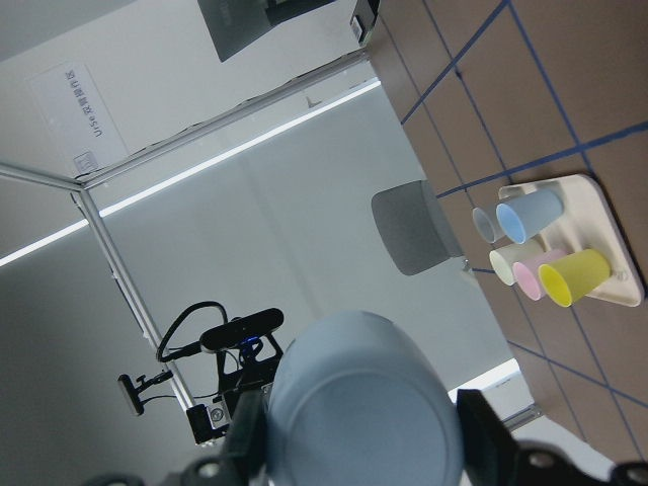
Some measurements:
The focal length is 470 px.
Point [39, 353]: how much farther than point [481, 184]?
[A] 1.18 meters [B] 4.90 meters [C] 2.41 meters
[A] 1.18 meters
Point [60, 324]: how much farther than point [444, 426]?
[A] 3.78 meters [B] 1.17 meters [C] 2.11 meters
[C] 2.11 meters
Point [273, 268]: how much farther than point [559, 97]?
[A] 2.42 meters [B] 1.62 meters
[B] 1.62 meters
How far away does point [303, 286] sit from the point where this was shot?
[A] 2.29 meters [B] 3.95 meters
[A] 2.29 meters
